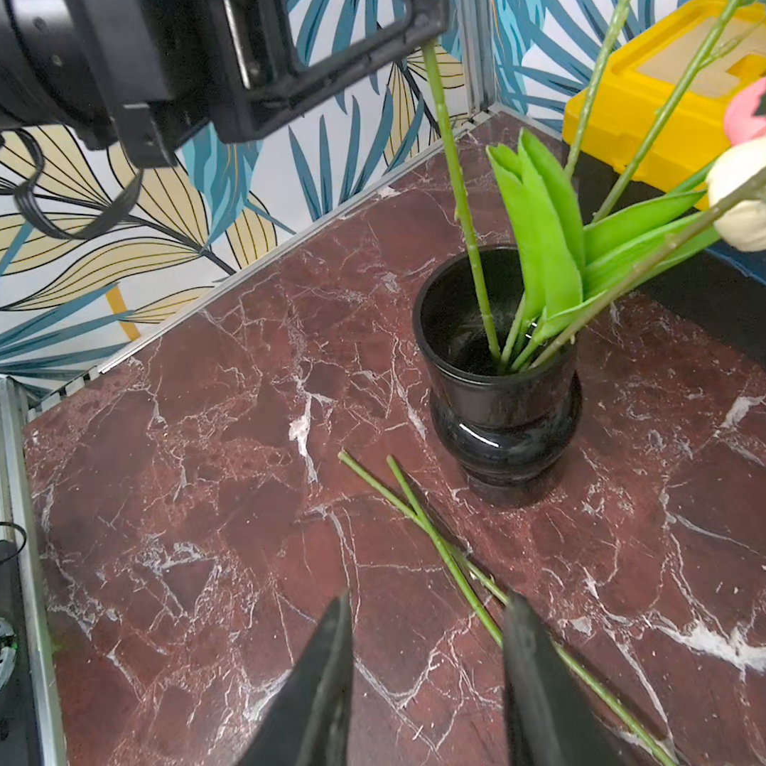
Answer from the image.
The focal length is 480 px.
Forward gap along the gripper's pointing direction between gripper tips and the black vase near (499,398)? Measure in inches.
6.0 in.
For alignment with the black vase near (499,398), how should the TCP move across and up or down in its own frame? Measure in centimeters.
Right 3.8 cm / down 4.9 cm.
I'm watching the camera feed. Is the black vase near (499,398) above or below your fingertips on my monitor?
Above.
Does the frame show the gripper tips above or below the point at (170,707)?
Above.
